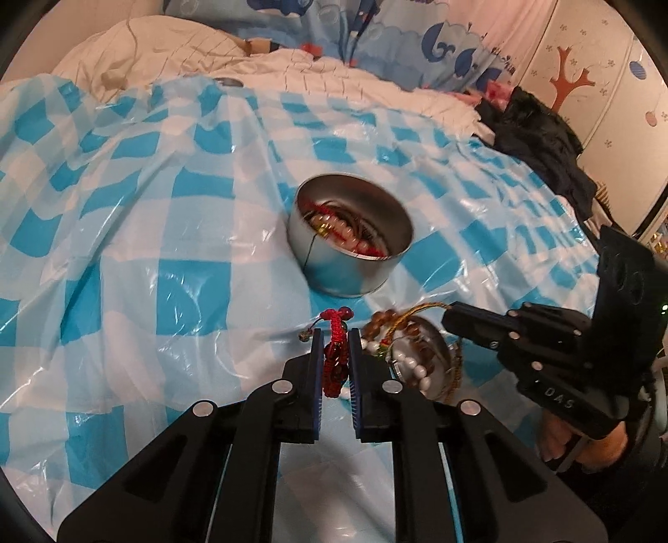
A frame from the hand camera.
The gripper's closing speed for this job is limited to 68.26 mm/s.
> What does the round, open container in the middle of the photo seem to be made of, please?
Shiny metal
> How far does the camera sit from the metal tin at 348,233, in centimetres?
Around 19.3 centimetres
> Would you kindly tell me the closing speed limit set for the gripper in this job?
68.26 mm/s
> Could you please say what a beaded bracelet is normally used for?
Wearing on the wrist
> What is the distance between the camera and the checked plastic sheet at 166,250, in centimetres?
Around 16.1 centimetres
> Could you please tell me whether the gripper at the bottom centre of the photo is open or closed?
Nearly closed
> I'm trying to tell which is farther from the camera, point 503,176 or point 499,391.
Point 503,176
